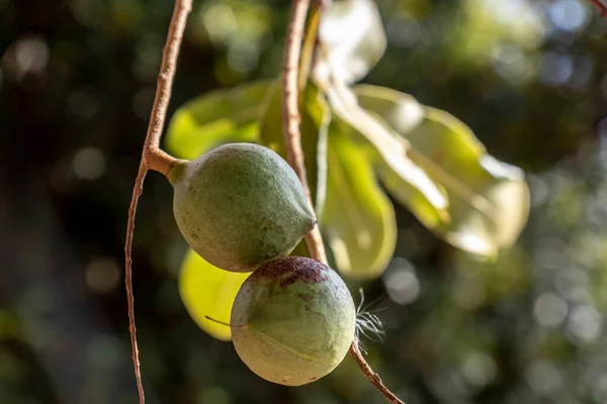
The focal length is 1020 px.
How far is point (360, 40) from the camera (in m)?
0.398
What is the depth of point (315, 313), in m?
0.196
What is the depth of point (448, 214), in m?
0.361
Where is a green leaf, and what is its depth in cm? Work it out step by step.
Position in the image: (455, 171)
Opposite edges: (370, 86), (514, 241)
Size in pixels = sqrt((514 - 370)^2 + (241 - 86)^2) = 212 px
Real size: about 7.7 cm
Distance = focal length * real size / size in pixels = 1020 * 7.7 / 212 = 37.0 cm
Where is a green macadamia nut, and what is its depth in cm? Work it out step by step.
Position in the image: (240, 206)
Opposite edges: (171, 183), (311, 229)
Size in pixels = sqrt((311 - 171)^2 + (229 - 183)^2) = 147 px
Real size: about 2.9 cm
Distance = focal length * real size / size in pixels = 1020 * 2.9 / 147 = 20.1 cm
